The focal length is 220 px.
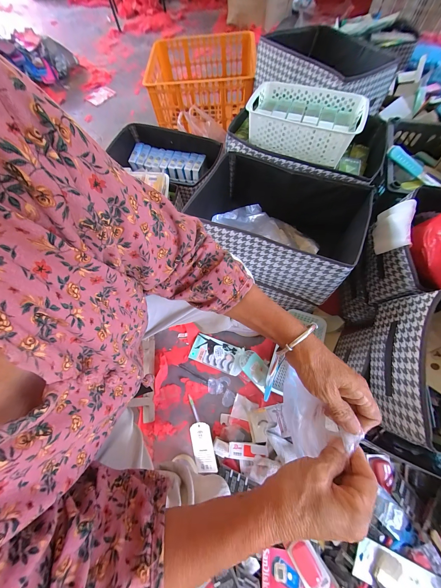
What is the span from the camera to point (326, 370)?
237 mm

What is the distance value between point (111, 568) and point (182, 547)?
0.059 meters

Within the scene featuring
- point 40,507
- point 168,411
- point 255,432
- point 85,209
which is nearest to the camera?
point 85,209

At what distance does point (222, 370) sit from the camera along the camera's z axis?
721 millimetres

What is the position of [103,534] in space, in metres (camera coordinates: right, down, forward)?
(-0.108, 0.222, 0.202)

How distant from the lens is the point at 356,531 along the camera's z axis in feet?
0.595

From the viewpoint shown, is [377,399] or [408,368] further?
[377,399]

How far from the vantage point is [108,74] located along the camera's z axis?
4.864ft

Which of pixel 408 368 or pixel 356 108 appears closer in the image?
pixel 408 368

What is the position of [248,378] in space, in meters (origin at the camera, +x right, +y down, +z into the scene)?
(0.090, 0.274, 0.712)

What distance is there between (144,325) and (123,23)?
8.323 feet

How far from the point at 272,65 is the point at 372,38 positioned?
117.3cm

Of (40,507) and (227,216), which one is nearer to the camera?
(40,507)

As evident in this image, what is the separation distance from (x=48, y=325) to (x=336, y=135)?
71.3cm

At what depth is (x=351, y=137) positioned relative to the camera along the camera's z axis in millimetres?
549

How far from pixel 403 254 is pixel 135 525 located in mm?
667

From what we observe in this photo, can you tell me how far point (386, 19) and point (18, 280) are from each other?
7.504 ft

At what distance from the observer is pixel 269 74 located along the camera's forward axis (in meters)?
0.871

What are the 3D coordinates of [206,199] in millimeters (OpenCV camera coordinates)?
(-54, -360, 835)

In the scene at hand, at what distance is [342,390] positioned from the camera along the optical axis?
239mm

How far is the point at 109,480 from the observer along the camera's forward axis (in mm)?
259

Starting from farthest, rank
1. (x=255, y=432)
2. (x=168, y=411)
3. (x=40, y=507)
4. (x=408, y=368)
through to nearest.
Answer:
(x=168, y=411) > (x=255, y=432) > (x=408, y=368) > (x=40, y=507)

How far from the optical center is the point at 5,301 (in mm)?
133
